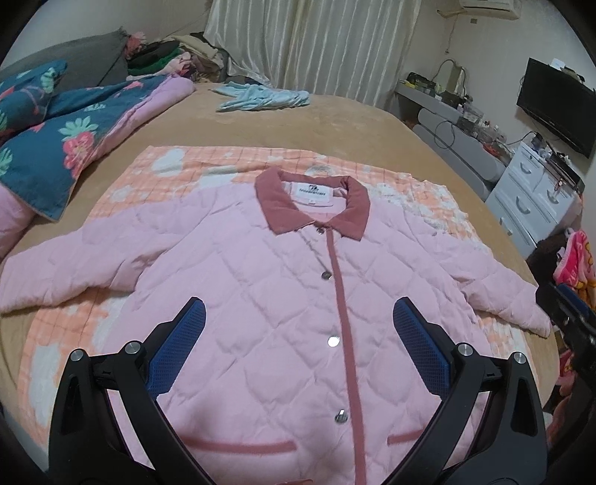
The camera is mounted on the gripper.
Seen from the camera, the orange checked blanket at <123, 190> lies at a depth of 0.422 metres.
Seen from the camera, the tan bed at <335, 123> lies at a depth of 0.915 metres.
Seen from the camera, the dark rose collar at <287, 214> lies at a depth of 0.396 metres.
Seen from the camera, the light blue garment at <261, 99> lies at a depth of 0.899 metres.
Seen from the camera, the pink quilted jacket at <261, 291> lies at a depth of 0.290 metres.
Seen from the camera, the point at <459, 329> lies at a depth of 0.270 metres.
